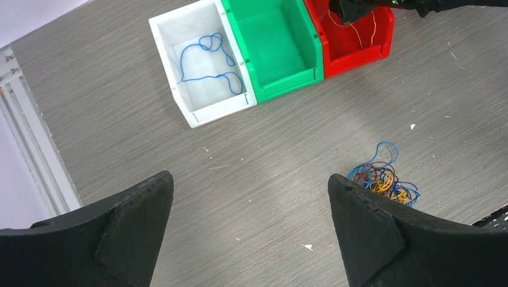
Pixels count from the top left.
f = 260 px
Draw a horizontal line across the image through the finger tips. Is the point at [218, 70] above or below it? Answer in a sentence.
The point at [218, 70] appears above the finger tips in the image.
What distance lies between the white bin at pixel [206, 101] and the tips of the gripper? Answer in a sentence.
The separation between the fingertips and the white bin measures 34.8cm.
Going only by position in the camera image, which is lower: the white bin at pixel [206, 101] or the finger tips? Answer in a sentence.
The finger tips are lower in the camera image.
